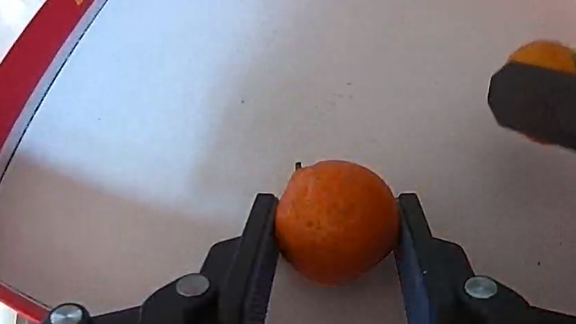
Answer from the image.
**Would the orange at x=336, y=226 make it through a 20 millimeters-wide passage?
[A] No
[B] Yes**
[A] No

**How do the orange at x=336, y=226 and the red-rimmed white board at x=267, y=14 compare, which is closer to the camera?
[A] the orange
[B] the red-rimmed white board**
[A] the orange

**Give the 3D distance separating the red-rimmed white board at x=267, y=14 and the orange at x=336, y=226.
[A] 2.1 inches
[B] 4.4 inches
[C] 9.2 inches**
[B] 4.4 inches

